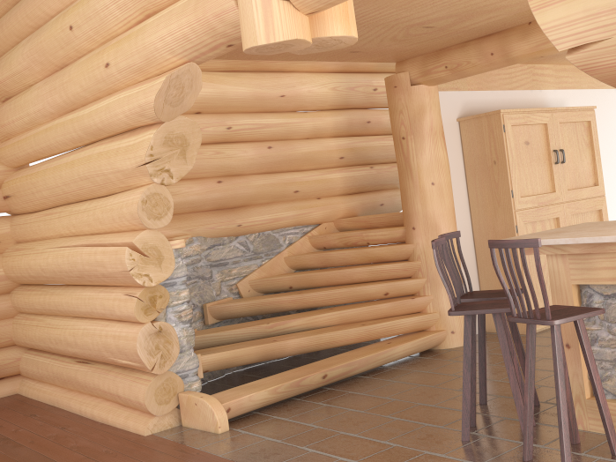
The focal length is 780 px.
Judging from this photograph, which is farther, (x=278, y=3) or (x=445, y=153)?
(x=445, y=153)

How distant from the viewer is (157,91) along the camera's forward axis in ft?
18.2

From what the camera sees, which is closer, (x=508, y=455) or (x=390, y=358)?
(x=508, y=455)

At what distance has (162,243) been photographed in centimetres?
634

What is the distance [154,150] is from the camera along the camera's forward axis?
5.97m

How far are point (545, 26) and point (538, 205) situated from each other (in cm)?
585

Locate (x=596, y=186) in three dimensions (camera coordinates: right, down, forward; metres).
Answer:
(3.41, -0.53, 9.31)

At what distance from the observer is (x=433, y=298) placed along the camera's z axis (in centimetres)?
820

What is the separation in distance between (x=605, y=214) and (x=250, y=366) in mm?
4587

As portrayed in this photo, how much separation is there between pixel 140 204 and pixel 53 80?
176 cm

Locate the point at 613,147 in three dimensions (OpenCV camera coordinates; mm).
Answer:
(4175, -1140, 10730)

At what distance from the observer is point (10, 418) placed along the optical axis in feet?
24.4

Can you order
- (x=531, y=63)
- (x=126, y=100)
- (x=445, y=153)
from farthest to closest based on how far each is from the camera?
1. (x=531, y=63)
2. (x=445, y=153)
3. (x=126, y=100)

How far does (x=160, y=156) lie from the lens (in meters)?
6.03

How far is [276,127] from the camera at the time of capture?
8.65m

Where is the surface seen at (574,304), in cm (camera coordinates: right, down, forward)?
(170, 47, 504)

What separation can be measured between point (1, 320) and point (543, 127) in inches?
252

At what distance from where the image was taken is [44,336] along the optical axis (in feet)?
25.7

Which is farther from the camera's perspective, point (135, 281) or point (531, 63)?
point (531, 63)

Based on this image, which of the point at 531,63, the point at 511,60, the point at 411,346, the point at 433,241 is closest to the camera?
the point at 433,241

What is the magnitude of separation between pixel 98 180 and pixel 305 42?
290cm

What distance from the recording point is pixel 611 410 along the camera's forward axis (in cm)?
493

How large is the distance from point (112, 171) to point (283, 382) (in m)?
2.28
